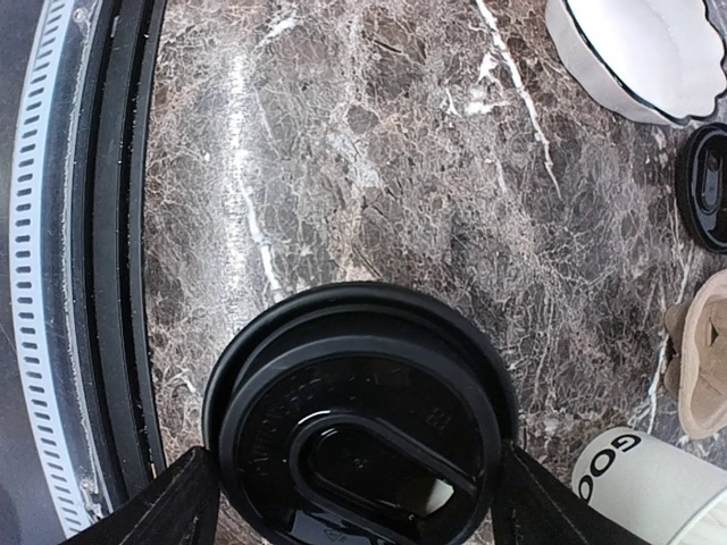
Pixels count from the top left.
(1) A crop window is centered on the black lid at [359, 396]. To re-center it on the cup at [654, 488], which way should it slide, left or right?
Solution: right
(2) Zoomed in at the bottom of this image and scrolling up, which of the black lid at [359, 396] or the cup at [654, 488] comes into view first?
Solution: the cup
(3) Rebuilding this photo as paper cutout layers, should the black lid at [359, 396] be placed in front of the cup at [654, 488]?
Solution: yes
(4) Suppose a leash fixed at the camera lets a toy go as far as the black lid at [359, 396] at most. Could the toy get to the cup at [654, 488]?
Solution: no
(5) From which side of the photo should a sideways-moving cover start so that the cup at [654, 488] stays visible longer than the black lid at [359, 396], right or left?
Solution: left
